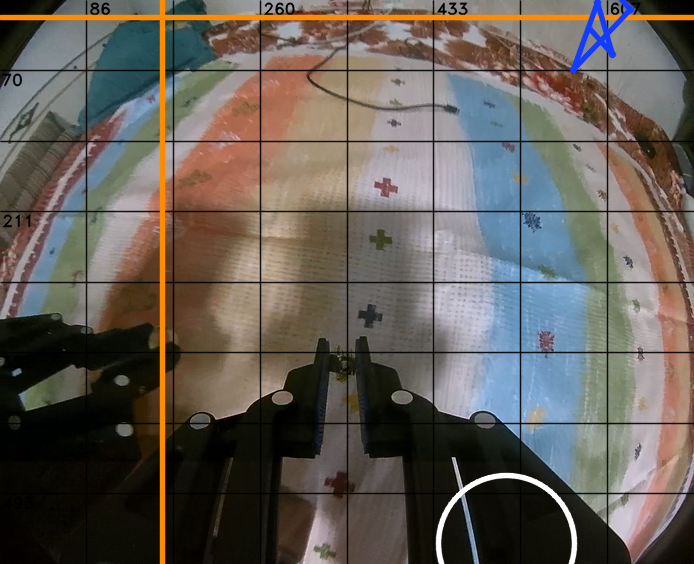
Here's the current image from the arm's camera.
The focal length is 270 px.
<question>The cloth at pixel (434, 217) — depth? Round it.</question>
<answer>Maybe 0.20 meters.</answer>
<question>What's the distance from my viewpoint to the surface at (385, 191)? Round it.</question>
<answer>It's roughly 0.21 meters from the lens.</answer>
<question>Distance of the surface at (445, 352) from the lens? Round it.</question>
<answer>Around 0.16 meters.</answer>
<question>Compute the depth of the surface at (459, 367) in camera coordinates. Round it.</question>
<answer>Its depth is about 0.16 meters.</answer>
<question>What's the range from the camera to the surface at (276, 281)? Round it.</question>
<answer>Roughly 0.19 meters from the viewpoint.</answer>
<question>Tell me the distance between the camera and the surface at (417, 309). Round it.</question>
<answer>Somewhere near 0.17 meters.</answer>
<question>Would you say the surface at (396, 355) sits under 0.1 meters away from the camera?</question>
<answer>no</answer>
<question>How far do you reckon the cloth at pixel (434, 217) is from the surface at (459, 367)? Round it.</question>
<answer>Estimated: 0.12 meters.</answer>
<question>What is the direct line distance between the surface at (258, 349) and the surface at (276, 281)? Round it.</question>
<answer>roughly 0.05 meters</answer>
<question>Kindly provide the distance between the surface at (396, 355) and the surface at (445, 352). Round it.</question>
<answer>About 0.03 meters, straight-line.</answer>
